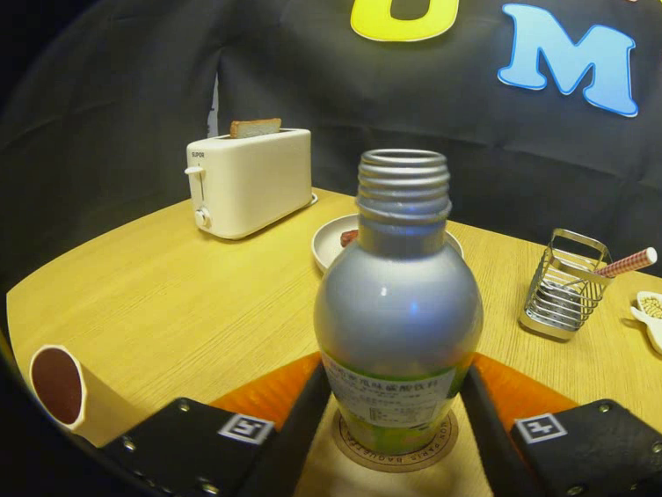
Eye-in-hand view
Estimate how far from the lens the round cork coaster seen at <359, 449> is.
Answer:
about 138 millimeters
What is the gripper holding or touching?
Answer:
The gripper's jaws are around a silver bottle with no cap.
What's the 3D distance the white plate seen at <332, 241> to the silver bottle seen at <397, 303>?
Answer:
about 352 millimeters
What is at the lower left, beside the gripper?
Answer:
It is a pale cup with a dark reddish-brown inside.
How far is the surface at <554, 265> from the round cork coaster seen at <359, 449>?
Answer:
about 227 millimeters
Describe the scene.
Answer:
A gripper is at a silver bottle standing on a round coaster on a pale wooden table. Around it are a white toaster with bread in it, a plate behind the bottle, a cup, a wire rack and a white spoon-shaped dish. A dark cloth with colourful letters hangs behind the table.
I'd like the distance from the camera to the white plate seen at <332, 241>.
Answer:
about 427 millimeters
